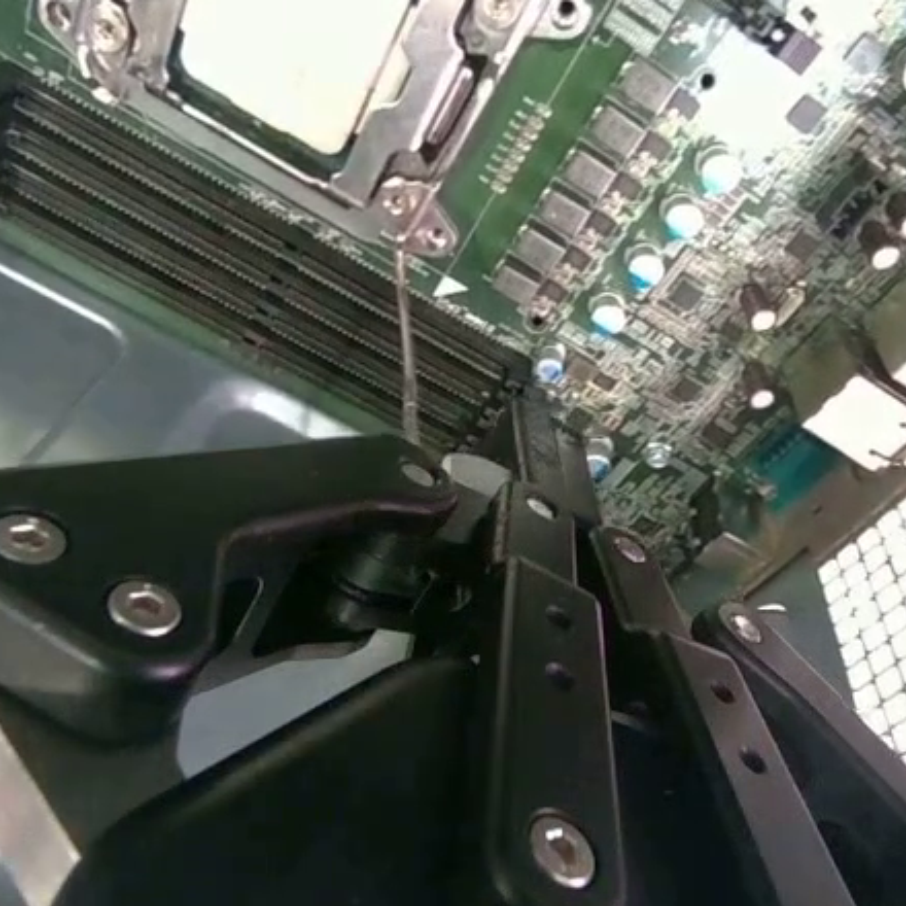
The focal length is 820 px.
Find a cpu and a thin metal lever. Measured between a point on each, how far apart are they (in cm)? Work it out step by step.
Cpu: at (279, 58), depth ≈ 17.1 cm
Thin metal lever: at (408, 340), depth ≈ 21.3 cm
Offset across the image ≈ 5.7 cm
Depth offset = 21.3 - 17.1 = 4.2 cm
Straight-line distance = sqrt(offset across the image^2 + depth offset^2) = sqrt(5.7^2 + 4.2^2) = 7.1 cm
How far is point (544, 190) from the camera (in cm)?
18.9
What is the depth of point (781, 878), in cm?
6.8
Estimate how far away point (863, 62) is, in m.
0.165
